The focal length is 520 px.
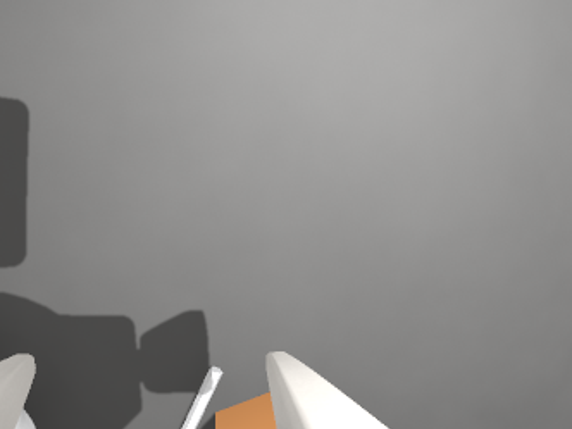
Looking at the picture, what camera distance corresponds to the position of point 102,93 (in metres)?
0.172

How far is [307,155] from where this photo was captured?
0.621 feet

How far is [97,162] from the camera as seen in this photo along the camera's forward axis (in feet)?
0.586

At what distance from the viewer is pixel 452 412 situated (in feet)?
0.775

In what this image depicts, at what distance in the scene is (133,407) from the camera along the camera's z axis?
21.1 cm

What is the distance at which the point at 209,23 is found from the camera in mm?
171
